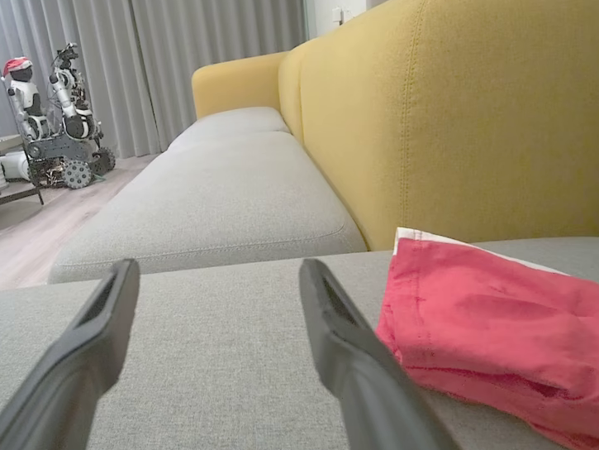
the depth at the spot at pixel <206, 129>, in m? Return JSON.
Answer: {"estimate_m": 1.968}
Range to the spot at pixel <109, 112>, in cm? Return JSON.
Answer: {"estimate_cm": 346.9}
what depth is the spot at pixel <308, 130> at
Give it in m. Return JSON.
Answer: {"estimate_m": 1.404}
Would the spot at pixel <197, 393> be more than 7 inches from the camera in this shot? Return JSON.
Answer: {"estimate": true}
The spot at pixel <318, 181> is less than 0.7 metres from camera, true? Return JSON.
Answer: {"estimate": false}
